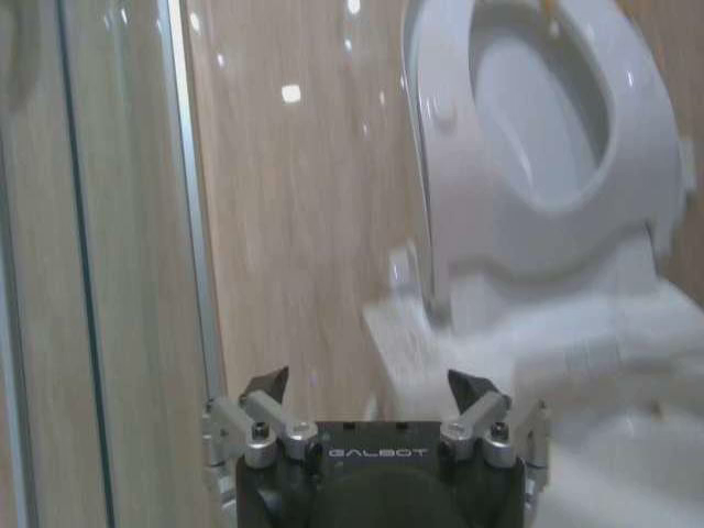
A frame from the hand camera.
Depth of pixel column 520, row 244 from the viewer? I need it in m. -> I'd say 0.513 m.
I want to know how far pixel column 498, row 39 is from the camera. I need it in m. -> Estimated at 0.610 m.
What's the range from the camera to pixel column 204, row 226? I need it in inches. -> Around 32.0 in.
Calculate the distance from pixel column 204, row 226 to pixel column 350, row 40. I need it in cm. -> Roughly 49.0 cm.
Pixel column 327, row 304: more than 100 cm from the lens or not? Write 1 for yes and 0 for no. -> 0
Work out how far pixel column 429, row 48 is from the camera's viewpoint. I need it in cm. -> I'd estimate 53.4 cm.
